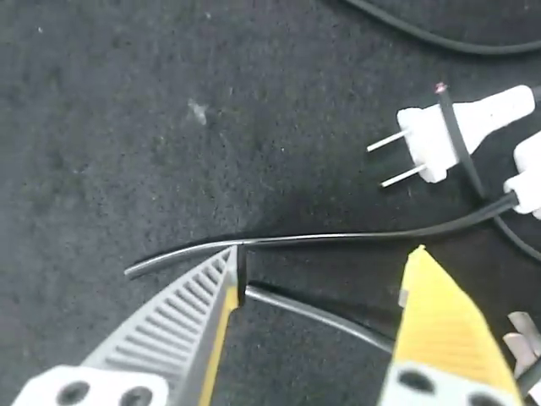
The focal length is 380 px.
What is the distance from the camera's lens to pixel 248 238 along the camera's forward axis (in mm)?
136

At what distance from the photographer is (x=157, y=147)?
0.132 m

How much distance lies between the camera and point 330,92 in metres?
0.126

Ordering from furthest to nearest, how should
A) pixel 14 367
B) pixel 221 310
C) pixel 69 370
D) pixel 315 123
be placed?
pixel 14 367, pixel 315 123, pixel 221 310, pixel 69 370

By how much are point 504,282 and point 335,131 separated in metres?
0.080

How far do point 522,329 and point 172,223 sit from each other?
0.129m

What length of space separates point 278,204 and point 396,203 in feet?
0.133

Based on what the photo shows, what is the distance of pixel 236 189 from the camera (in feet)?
0.437

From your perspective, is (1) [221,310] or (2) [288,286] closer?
(1) [221,310]

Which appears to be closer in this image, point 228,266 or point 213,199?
point 228,266

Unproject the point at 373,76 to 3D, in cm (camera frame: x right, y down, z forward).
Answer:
(3.6, -3.9, 12.5)

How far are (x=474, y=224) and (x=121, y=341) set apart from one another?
0.116 m

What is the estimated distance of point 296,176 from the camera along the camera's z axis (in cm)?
13.2

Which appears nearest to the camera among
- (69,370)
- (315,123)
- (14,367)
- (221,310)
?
(69,370)

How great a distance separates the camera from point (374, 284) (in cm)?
13.7

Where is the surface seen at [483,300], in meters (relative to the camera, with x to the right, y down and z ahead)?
(0.079, 0.036, 0.137)

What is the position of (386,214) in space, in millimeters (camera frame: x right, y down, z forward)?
(43, 6, 133)

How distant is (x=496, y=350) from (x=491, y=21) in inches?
3.87

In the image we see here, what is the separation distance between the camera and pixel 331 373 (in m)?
0.145

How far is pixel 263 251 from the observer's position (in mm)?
137

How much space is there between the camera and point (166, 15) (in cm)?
12.4

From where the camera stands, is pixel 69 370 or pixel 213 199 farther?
pixel 213 199
